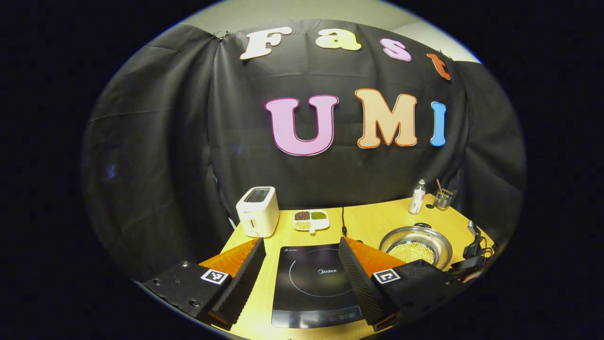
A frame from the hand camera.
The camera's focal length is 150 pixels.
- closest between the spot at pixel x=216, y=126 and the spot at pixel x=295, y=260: the spot at pixel x=295, y=260
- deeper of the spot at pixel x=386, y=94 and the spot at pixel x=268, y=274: the spot at pixel x=386, y=94
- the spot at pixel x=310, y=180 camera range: 26.8 in
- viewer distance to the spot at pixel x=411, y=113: 21.1 in
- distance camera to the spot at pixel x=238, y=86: 22.6 in
